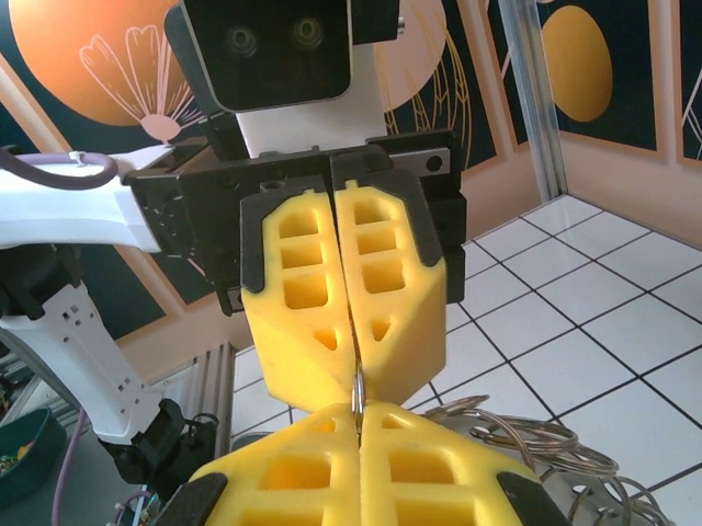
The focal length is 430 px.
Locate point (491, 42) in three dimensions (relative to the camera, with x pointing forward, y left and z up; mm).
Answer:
(736, -242, 386)

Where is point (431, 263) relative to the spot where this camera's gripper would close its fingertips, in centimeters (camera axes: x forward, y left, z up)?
(1.5, -1.8, 3.5)

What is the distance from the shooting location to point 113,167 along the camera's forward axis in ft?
0.911

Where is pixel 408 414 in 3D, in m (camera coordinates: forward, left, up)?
(0.082, -0.011, -0.028)

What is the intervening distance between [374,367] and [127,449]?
0.524 m

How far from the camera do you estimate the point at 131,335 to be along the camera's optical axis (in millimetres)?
823

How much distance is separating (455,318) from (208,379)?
1.496ft

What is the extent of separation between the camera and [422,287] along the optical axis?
104 millimetres

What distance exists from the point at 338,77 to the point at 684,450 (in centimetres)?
45.9

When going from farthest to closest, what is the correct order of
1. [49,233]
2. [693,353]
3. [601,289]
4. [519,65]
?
[519,65] → [601,289] → [693,353] → [49,233]

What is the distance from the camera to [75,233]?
0.981 feet

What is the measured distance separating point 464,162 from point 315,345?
2.587ft

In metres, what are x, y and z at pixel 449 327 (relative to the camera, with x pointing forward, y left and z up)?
(0.648, -0.147, -0.089)

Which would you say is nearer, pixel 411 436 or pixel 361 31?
pixel 411 436

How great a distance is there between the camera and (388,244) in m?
0.117

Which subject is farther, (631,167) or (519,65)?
(519,65)

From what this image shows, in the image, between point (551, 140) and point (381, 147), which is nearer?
point (381, 147)

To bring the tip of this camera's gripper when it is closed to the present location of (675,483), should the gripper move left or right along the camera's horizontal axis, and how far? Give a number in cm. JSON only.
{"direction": "right", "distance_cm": 27.8}

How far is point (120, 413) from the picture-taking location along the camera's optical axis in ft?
1.581

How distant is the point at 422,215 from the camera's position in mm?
120

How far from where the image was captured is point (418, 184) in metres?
0.128

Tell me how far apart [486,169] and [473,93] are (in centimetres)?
14.4

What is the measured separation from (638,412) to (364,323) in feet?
1.511

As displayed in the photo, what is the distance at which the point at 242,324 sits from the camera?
862 millimetres

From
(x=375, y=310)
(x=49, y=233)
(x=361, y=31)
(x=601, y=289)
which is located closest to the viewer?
(x=375, y=310)

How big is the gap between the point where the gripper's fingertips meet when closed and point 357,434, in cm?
1.9

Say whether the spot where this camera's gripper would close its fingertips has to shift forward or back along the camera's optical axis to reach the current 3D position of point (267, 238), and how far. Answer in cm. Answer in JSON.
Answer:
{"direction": "forward", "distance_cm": 2.4}
